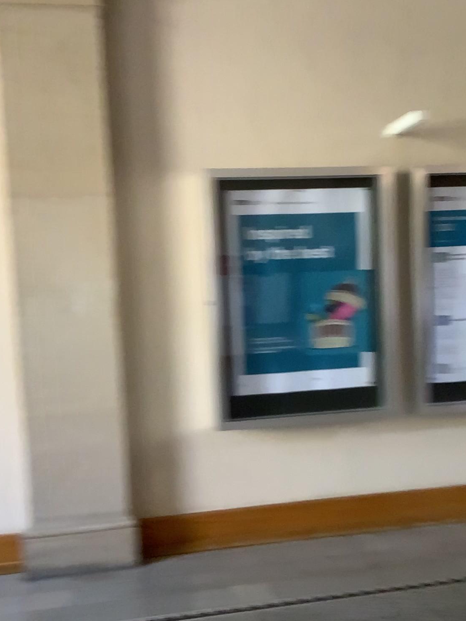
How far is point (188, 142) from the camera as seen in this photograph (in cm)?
389

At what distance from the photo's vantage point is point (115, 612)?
323cm

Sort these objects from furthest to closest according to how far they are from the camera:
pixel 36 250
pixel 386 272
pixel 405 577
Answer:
1. pixel 386 272
2. pixel 36 250
3. pixel 405 577

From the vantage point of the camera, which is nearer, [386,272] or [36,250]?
[36,250]

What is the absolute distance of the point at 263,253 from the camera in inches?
154

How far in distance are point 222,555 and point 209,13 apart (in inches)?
121

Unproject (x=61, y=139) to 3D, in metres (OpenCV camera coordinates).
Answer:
(-0.91, -0.91, 3.65)

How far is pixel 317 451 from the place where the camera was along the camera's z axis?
4.13 m

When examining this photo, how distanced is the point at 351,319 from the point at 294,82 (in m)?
1.43

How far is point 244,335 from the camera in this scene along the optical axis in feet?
12.9

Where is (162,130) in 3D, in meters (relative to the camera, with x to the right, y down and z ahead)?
(-0.40, -1.02, 3.86)

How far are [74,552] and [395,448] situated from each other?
2020mm

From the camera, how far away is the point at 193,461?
399 cm

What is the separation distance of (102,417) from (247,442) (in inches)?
34.6

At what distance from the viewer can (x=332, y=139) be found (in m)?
4.04

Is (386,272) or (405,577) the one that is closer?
(405,577)

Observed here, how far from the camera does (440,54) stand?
4.12 metres

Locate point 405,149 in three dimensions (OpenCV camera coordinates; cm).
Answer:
(106, -99, 413)

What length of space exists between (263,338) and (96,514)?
53.7 inches

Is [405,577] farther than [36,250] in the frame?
No

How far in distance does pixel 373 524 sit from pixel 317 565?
660 mm

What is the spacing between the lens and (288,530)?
159 inches

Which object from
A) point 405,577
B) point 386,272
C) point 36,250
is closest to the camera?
point 405,577
